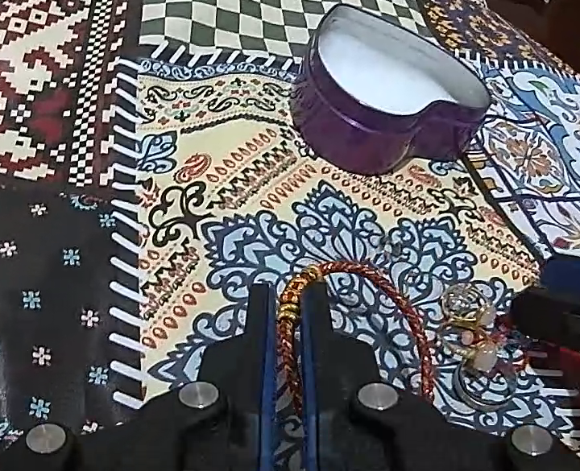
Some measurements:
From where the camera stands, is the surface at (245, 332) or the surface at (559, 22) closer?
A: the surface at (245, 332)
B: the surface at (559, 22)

A

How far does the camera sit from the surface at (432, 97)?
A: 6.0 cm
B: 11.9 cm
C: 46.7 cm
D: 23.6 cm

D

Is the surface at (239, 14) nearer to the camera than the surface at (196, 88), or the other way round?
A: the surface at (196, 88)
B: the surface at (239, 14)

A

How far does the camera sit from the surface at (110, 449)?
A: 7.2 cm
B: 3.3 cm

A

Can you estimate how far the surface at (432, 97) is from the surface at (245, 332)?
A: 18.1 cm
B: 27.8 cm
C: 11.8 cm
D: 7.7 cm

A

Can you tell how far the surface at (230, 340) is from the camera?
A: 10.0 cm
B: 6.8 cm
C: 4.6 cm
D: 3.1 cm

A

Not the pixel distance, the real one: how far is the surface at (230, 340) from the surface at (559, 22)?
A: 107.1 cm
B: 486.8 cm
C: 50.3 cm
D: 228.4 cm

D

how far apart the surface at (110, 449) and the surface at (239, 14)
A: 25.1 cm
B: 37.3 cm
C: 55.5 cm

A

